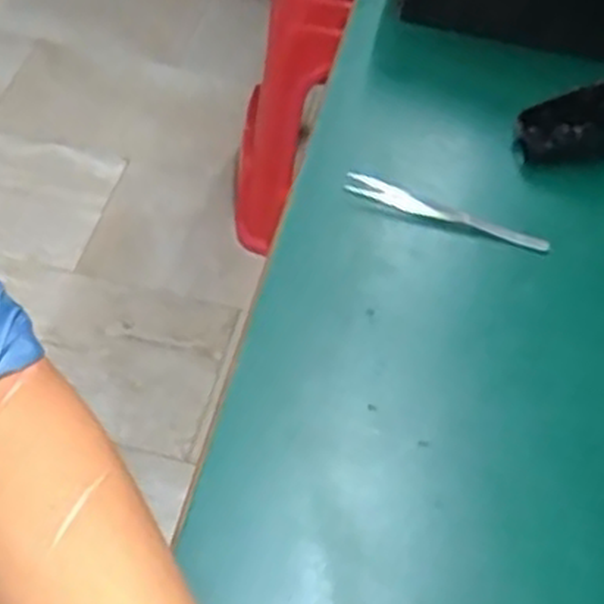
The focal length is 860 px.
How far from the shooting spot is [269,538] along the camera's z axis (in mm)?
418

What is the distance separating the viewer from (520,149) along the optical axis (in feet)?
1.959

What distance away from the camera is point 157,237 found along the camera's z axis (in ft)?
4.723

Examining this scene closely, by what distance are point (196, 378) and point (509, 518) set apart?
0.907 m

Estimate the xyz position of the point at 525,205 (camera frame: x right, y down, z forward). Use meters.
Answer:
(0.143, -0.062, 0.568)

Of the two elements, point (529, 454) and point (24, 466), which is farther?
point (529, 454)

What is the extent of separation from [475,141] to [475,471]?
0.256 m

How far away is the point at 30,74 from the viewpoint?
159.6 cm

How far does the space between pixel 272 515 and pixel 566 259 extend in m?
0.248

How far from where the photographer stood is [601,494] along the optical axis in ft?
1.454

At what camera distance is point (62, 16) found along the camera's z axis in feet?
5.822

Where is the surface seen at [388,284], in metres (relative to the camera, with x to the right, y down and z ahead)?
(0.052, -0.010, 0.521)

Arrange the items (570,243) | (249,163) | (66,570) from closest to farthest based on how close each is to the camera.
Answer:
(66,570) → (570,243) → (249,163)

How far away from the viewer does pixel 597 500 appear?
0.441m

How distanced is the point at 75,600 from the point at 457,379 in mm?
244

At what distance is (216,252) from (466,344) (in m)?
0.957

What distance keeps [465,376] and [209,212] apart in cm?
101.5

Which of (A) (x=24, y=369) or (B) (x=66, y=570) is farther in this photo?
(A) (x=24, y=369)

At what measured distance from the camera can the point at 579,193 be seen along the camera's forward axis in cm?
57.6

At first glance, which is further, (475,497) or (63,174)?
(63,174)

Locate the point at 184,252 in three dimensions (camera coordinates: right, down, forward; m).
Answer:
(-0.195, -0.082, 1.420)

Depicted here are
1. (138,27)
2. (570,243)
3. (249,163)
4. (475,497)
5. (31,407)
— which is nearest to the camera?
(31,407)

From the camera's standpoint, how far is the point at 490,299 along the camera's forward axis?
1.700 ft
